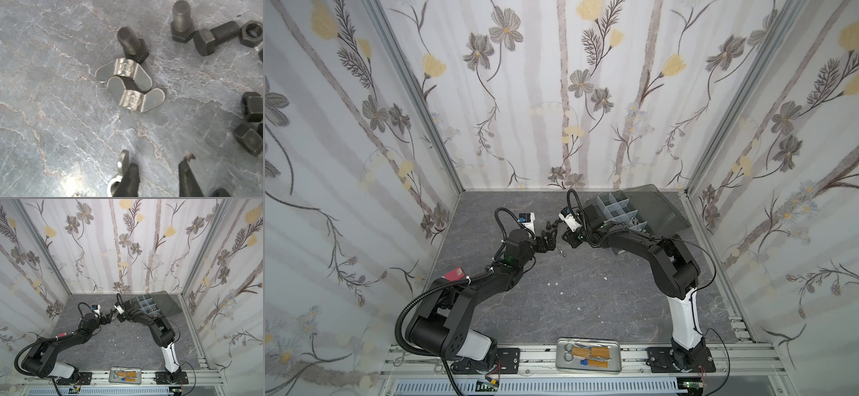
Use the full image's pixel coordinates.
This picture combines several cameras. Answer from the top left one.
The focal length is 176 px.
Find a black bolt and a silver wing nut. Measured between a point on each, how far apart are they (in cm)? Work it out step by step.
Black bolt: pixel (132, 45), depth ≈ 15.9 cm
Silver wing nut: pixel (124, 160), depth ≈ 16.1 cm
Offset in the image plane ≈ 9.9 cm
Depth offset = 16.1 - 15.9 = 0.2 cm
Straight-line distance = sqrt(offset in the image plane^2 + depth offset^2) = sqrt(9.9^2 + 0.2^2) = 9.9 cm
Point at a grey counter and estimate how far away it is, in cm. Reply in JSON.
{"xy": [8, 59], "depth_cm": 21.8}
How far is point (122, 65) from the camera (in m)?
0.170
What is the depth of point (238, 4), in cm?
18.7
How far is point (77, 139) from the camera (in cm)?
17.5
